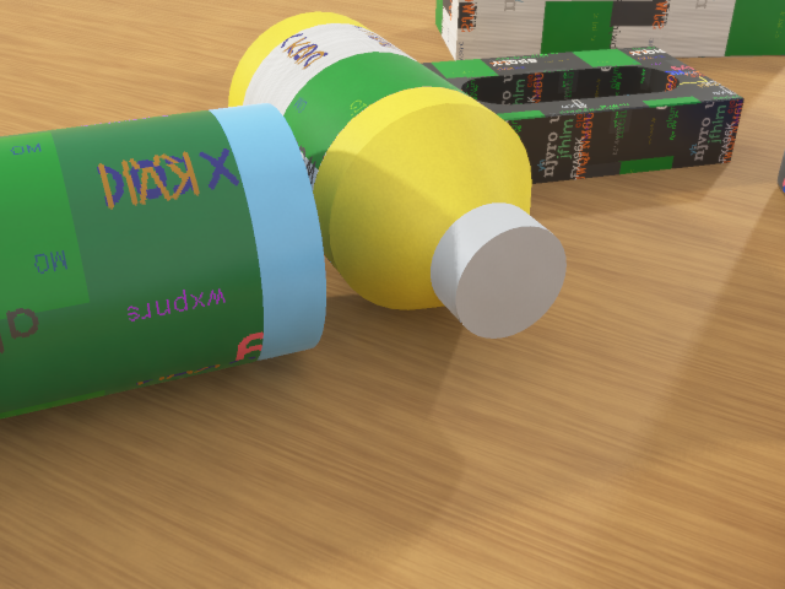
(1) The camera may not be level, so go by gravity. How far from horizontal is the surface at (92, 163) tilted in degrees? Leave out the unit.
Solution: 22
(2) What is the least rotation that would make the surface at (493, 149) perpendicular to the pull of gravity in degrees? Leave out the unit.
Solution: 42
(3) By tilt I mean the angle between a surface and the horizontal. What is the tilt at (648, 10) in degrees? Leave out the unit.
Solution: 90
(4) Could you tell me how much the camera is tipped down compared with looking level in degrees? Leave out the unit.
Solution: 32
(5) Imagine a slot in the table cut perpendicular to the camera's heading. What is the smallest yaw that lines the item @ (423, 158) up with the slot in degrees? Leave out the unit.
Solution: 65
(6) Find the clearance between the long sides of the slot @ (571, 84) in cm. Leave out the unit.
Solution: 3.1
